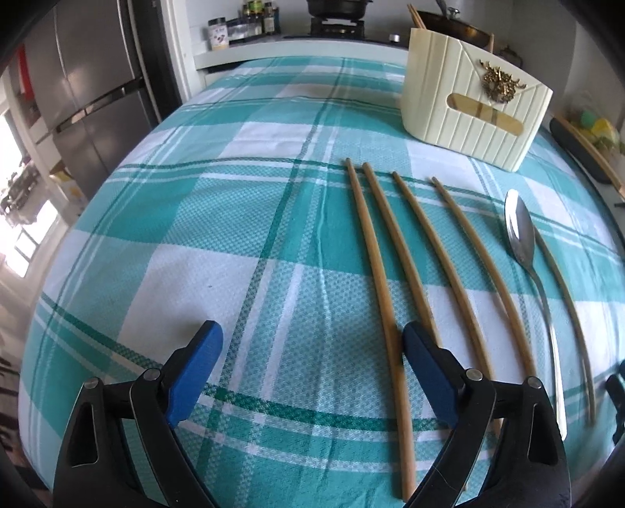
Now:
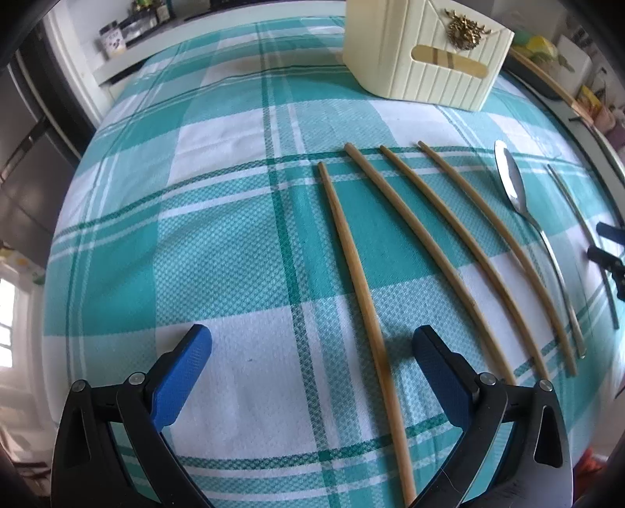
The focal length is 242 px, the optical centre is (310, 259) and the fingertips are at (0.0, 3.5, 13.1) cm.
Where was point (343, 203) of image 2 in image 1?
[339, 203]
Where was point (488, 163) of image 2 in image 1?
[501, 213]
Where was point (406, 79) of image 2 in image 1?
[441, 124]
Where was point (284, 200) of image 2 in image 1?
[293, 189]
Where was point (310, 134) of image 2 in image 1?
[340, 151]
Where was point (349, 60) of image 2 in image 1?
[402, 104]
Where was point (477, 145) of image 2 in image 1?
[495, 196]
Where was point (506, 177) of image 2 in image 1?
[512, 225]
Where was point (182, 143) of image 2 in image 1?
[241, 133]
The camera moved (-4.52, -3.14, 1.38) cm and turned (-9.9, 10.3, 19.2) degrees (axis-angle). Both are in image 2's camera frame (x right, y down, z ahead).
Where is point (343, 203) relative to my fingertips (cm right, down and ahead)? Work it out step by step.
Match in image 1: (339, 203)
Lens distortion: small
Corrected for the turn = (339, 203) rotated by (9.9, -10.3, -19.2) degrees = (268, 158)
Shift in x = 268 - 343 = -75 px
Pixels from centre = 268 - 310 = -42 px
Depth = (focal length * move right - pixels from centre * move ahead) / shift = (242 * (-4.52) - (-42) * 1.38) / (-75) = (-1093.84 - (-57.96)) / (-75) = -1035.88 / (-75) = 13.8 cm
Right of the camera = (x - centre x) * depth / focal length = (343 - 310) * 13.8 / 242 = 1.9 cm
Down from the camera = (y - centre y) * depth / focal length = (203 - 259) * 13.8 / 242 = -3.2 cm
From the fingertips = (right, down, depth) - fingertips = (1.9, -3.2, 13.8) - (0.0, 3.5, 13.1) = (1.9, -6.7, 0.7) cm
Between the fingers? no
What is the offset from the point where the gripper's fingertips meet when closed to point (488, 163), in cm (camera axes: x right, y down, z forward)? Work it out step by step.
Match in image 1: (501, 213)
Lens distortion: too large to triangulate
Depth: about 15.6 cm
Right of the camera: about 15.6 cm
Down from the camera: about -8.3 cm
From the fingertips = (right, down, depth) - fingertips = (15.6, -8.3, 15.6) - (0.0, 3.5, 13.1) = (15.6, -11.8, 2.5) cm
Between the fingers? no
